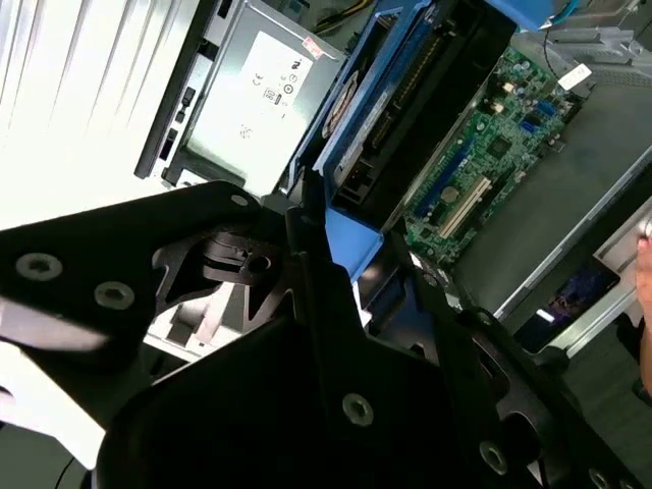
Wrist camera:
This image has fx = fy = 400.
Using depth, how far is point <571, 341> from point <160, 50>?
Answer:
66.7 cm or so.
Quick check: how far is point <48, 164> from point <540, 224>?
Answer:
I get 55.9 cm.
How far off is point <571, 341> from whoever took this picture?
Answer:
59.3 cm from the camera.
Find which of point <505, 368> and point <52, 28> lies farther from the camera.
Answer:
The farther one is point <52, 28>.
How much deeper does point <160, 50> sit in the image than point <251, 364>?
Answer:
35.5 cm farther.
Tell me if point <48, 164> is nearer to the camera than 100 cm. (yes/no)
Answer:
yes
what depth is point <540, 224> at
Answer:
Roughly 39.2 cm from the viewpoint.
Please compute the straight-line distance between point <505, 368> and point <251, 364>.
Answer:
It's about 7.2 cm.
